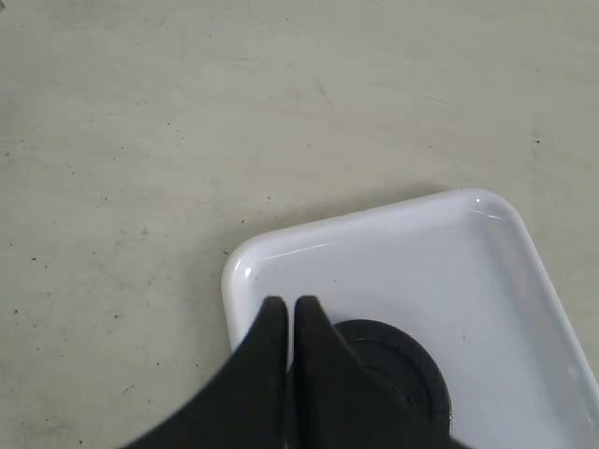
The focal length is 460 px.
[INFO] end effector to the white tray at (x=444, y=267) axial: 15.7 cm
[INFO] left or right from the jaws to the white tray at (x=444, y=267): Right
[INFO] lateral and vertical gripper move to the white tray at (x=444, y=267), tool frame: 9.4 cm right, then 6.7 cm down
